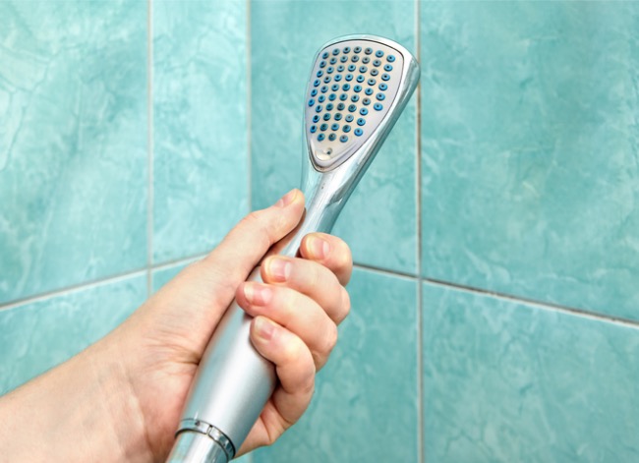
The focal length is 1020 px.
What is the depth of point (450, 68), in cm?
61.0
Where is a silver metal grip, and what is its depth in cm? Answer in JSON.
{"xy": [231, 379], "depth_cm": 45.4}
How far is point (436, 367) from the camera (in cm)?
63.7
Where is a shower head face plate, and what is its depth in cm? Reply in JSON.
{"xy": [349, 97], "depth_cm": 51.9}
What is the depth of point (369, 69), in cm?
52.2
